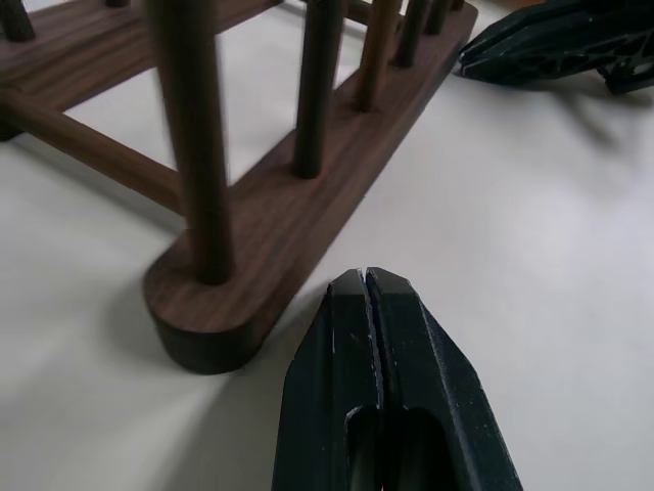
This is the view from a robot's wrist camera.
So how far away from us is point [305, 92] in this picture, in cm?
9.2 cm, roughly.

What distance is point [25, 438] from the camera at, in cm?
7.8 cm from the camera.

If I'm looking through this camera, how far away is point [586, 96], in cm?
Estimated at 20.8 cm.

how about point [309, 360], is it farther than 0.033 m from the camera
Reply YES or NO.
YES

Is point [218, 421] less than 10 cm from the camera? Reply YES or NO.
YES

